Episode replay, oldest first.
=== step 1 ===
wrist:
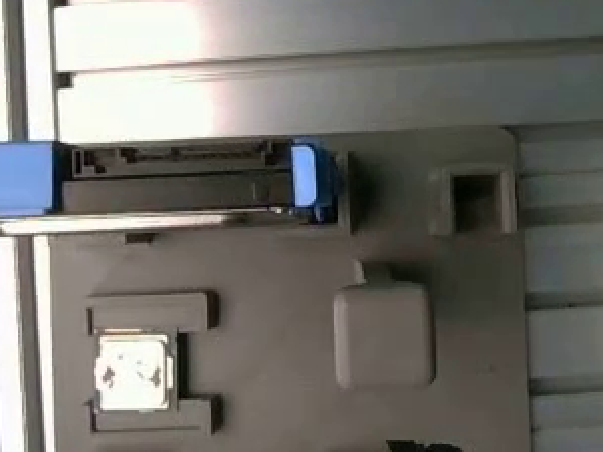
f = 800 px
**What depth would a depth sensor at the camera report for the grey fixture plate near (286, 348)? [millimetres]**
370 mm

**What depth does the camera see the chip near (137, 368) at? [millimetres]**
362 mm

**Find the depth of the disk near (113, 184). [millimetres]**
224 mm

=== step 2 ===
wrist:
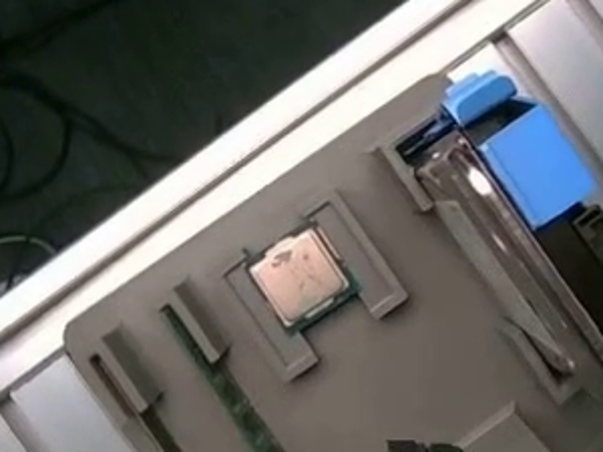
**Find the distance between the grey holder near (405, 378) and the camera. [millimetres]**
350 mm

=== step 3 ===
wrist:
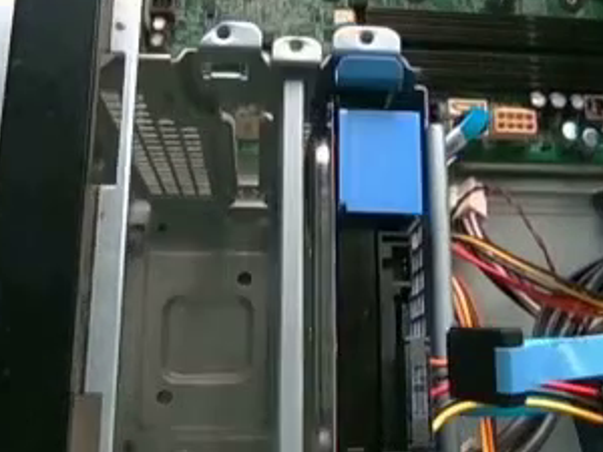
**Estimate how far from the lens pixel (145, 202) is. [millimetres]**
340 mm

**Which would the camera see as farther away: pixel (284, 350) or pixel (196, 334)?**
pixel (196, 334)

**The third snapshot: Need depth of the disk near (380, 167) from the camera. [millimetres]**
193 mm

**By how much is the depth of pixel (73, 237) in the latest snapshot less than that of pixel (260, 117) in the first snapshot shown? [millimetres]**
208 mm

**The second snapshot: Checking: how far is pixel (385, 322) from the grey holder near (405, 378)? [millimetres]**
26 mm

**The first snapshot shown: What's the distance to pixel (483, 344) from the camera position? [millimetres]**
365 mm

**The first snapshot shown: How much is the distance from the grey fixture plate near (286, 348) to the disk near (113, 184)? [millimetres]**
167 mm

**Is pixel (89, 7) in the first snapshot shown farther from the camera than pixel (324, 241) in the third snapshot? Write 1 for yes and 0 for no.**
1

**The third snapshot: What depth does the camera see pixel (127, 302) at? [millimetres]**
336 mm

